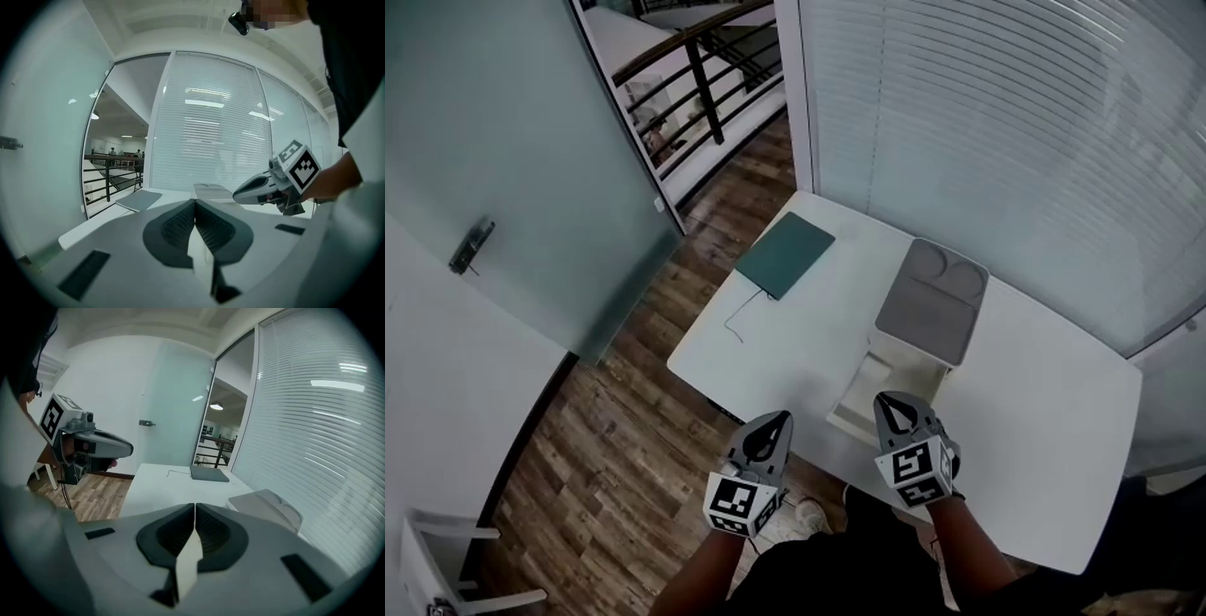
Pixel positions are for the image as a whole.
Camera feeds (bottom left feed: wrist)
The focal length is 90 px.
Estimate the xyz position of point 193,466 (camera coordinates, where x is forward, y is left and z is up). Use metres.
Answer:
(0.575, 0.002, -0.043)

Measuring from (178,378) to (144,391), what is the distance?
49.8 cm

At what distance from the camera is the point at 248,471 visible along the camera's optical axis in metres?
0.532

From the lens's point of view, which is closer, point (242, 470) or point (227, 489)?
point (227, 489)

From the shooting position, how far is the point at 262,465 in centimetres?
44.3

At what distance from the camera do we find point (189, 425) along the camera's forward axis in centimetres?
133.1

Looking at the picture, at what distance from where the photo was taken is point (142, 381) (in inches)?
35.05

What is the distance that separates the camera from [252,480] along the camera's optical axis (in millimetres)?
494

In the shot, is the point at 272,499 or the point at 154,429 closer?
the point at 272,499

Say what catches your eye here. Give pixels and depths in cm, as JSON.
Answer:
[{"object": "lid", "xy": [268, 507], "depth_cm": 21.5}]

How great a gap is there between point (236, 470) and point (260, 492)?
33.7 cm

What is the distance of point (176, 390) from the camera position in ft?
3.506

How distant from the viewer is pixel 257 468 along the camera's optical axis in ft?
1.534

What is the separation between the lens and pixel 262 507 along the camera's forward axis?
0.212 m

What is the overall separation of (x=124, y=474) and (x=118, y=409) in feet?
3.348

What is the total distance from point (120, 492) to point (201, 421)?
5.355ft

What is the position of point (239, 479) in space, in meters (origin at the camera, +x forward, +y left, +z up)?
(0.567, -0.305, -0.135)

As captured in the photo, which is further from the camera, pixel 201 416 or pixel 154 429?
pixel 201 416
